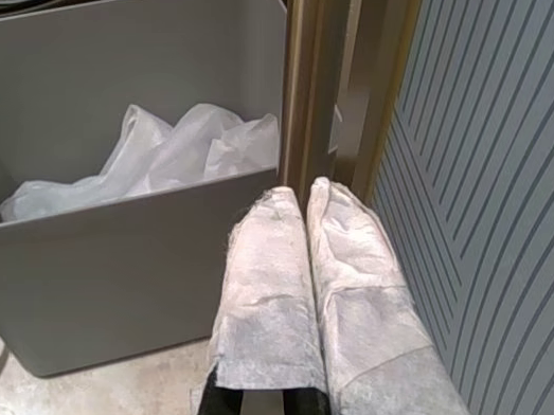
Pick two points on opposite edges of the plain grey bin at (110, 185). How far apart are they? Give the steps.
Physical span ≈ 37.4 cm
Edges: (78, 5), (140, 354)
Apparent span = √((140 − 78)² + (354 − 5)²) = 354 px
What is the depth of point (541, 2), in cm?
24.2
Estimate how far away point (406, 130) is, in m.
0.389
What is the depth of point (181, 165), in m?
0.770
